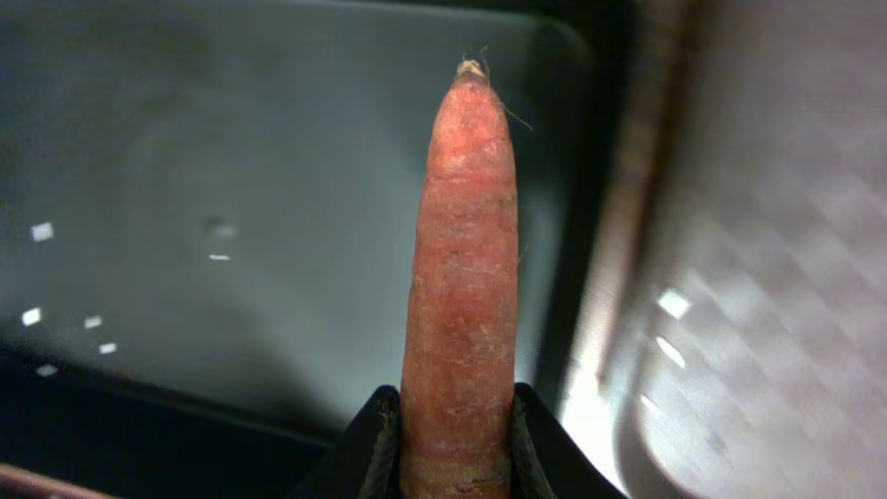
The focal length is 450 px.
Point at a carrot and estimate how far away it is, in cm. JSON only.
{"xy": [458, 386], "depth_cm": 7.2}
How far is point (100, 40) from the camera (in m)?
0.17
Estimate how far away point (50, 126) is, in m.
0.18
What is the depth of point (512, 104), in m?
0.14
